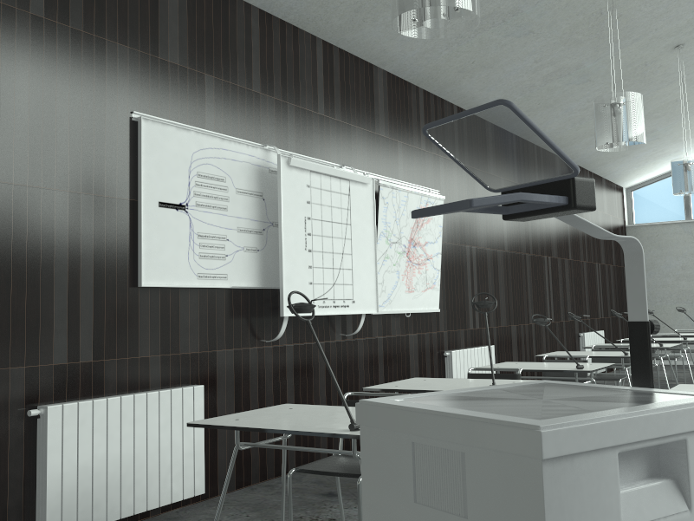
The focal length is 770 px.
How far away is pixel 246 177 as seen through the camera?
511 cm

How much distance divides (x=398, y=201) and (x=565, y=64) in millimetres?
2686

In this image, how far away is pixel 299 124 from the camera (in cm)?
572

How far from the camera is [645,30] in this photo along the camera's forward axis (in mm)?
7522

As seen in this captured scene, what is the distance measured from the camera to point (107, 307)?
4.15 m

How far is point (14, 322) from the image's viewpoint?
12.2ft

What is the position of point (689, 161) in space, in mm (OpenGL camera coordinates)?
(3553, 1025, -7817)

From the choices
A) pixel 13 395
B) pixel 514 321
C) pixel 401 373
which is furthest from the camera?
pixel 514 321

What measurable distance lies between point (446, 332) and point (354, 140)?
224 cm

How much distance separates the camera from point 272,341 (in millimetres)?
5210

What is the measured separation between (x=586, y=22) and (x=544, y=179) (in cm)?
615

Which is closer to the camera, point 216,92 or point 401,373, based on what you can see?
point 216,92

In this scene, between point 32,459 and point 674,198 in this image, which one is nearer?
point 32,459

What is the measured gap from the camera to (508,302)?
888 cm

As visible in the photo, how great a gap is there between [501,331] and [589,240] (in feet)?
13.1

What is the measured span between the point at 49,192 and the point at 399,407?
2974 millimetres

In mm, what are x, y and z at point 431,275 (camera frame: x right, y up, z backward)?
(789, -136, -7103)

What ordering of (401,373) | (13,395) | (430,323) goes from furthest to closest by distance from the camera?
(430,323)
(401,373)
(13,395)

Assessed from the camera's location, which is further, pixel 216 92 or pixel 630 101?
pixel 630 101

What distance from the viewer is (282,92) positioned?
558 cm

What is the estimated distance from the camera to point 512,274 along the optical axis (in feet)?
29.7

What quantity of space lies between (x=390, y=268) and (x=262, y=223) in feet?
5.23

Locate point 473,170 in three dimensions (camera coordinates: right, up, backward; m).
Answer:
(0.27, 0.19, -1.61)
